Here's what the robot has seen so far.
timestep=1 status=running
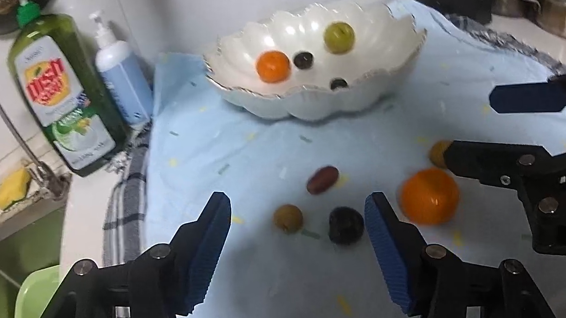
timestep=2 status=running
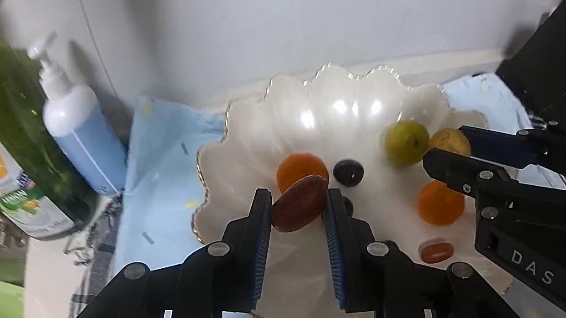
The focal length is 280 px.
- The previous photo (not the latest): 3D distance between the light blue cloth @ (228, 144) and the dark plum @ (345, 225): 17 cm
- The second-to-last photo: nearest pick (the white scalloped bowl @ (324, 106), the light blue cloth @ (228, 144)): the white scalloped bowl
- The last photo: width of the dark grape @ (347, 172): 3 cm
